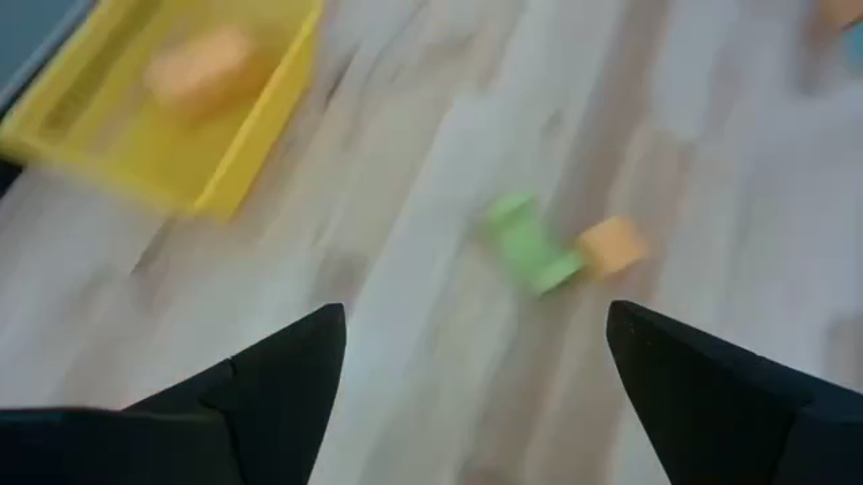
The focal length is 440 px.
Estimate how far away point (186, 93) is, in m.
0.264
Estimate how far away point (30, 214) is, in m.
0.267
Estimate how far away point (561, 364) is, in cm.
26.6
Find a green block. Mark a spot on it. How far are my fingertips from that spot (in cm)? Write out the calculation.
Where the fingertips would meet: pixel (476, 323), depth ≈ 11.0 cm
Green block: pixel (544, 264), depth ≈ 26.5 cm
Forward = object depth - fingertip depth = 26.5 - 11.0 = 15.5 cm
Right of the fingertips ≈ 5.6 cm
Down from the fingertips ≈ -0.8 cm
Straight-line distance = √(forward² + right² + down²) = √(15.5² + 5.6² + (-0.8)²) = 16.5 cm
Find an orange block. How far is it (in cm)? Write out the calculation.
Pixel: (612, 244)
Edge pixels: (601, 224), (624, 268)
Apparent size = √((624 - 601)² + (268 - 224)²) = 50 px
Physical size ≈ 2.9 cm
Distance from the camera = focal length × physical size / apparent size = 440 × 2.9 / 50 = 25.5 cm
